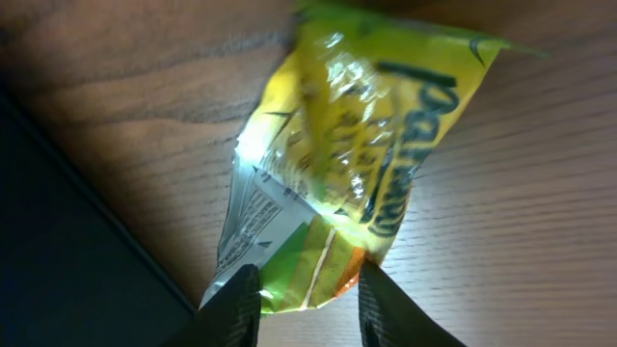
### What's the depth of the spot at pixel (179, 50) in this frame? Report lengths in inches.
roughly 3.6 in

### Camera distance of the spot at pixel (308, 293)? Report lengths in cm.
roughly 9.0 cm

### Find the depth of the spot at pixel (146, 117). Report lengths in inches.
roughly 4.3 in

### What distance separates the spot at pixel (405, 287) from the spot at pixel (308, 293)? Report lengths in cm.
roughly 5.9 cm

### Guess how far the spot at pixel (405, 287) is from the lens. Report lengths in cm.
roughly 13.0 cm

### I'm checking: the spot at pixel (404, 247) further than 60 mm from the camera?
yes

